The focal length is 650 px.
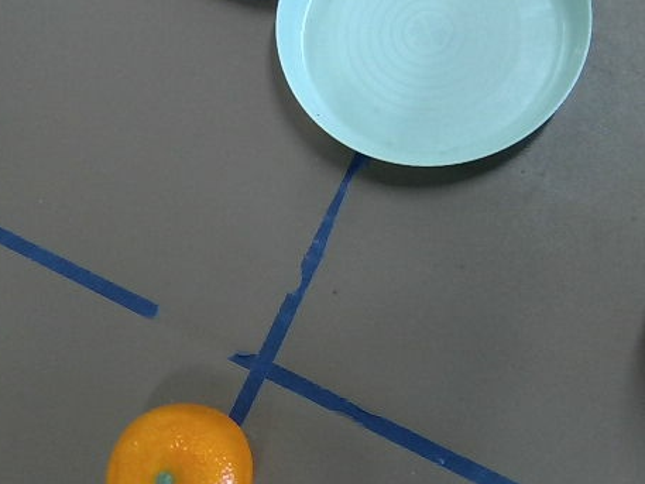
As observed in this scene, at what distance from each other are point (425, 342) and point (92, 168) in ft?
0.769

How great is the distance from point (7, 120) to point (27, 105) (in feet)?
0.054

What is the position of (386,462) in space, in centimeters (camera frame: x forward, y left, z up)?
(35.8, -3.5, -12.0)

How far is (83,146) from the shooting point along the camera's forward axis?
0.420m

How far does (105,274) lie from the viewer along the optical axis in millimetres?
401

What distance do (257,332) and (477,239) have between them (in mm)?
138

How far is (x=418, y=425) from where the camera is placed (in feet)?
1.181

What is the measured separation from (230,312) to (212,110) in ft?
0.423

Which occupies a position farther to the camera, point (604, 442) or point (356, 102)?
point (356, 102)

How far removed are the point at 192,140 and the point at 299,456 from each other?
20.2cm

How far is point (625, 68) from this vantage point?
38.4cm

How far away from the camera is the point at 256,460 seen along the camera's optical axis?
1.205 ft

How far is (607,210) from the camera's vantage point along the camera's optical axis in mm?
369

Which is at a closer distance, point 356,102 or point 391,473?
point 391,473

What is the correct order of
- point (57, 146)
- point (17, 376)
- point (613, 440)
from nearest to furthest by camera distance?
point (613, 440) < point (17, 376) < point (57, 146)

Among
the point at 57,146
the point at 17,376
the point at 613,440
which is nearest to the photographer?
the point at 613,440

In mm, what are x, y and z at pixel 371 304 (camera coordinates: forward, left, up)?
(376, -28, -36)

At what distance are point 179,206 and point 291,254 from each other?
7.7 cm

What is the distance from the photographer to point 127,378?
387 millimetres

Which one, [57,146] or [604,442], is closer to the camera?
[604,442]

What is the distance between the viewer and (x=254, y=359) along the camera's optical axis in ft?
1.243

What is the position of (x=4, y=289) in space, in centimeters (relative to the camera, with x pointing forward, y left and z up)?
(40.7, 19.9, -3.0)

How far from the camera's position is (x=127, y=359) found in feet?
1.276
